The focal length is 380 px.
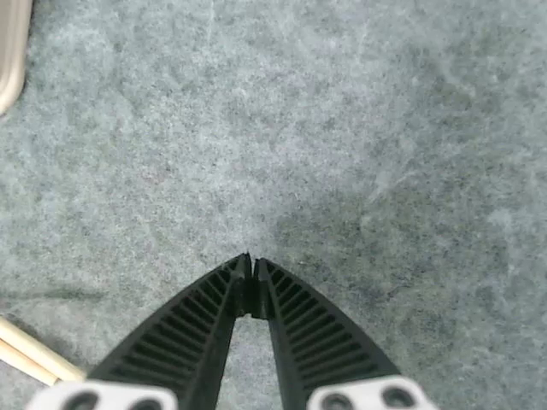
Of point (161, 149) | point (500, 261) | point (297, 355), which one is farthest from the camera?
point (161, 149)

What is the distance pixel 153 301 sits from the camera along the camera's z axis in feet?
0.486

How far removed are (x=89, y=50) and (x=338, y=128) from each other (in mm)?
110

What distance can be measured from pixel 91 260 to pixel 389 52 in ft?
0.466

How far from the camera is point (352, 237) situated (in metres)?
0.142

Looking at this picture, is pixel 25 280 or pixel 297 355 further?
pixel 25 280

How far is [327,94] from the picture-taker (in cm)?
14.9

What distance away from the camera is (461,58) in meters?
0.144

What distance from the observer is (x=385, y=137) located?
0.475 feet

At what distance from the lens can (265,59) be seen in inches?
6.07

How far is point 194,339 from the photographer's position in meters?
0.090

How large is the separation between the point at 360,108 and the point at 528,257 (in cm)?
7.9

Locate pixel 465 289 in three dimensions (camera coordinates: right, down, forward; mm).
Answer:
(64, 29, 135)

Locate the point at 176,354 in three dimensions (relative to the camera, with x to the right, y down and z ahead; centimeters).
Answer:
(-2.3, 3.3, 8.6)

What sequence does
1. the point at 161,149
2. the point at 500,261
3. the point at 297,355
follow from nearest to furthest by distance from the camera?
the point at 297,355 < the point at 500,261 < the point at 161,149

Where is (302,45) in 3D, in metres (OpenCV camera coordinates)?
(0.008, -0.063, 0.153)

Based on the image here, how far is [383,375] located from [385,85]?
4.22 inches

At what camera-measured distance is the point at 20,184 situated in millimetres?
160

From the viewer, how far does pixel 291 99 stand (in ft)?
0.495

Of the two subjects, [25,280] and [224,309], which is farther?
[25,280]

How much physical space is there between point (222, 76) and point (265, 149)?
3.5 cm

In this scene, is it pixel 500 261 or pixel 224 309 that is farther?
pixel 500 261

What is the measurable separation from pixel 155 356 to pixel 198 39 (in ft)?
0.411
